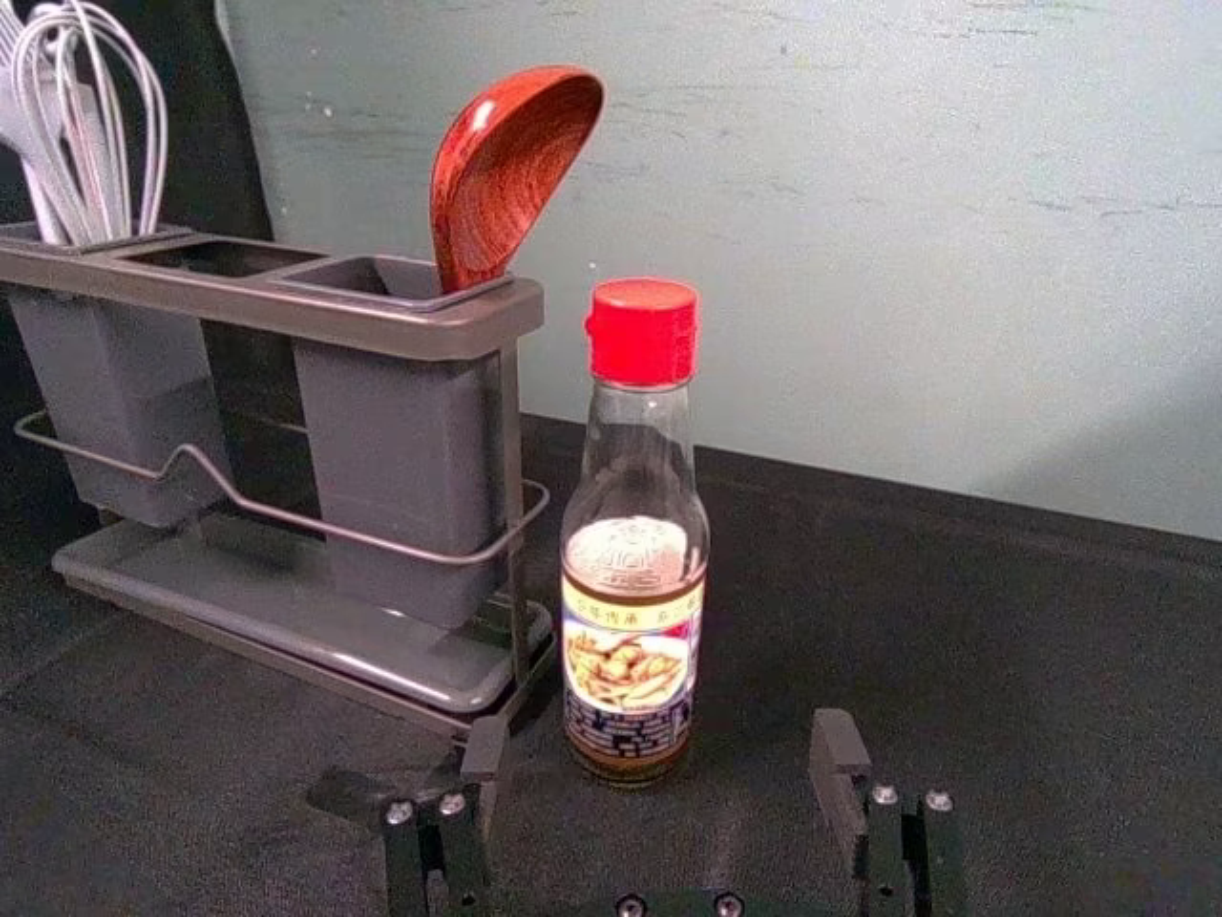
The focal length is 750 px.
the bottle measured width: 46 millimetres
the bottle distance from viewpoint: 224 millimetres
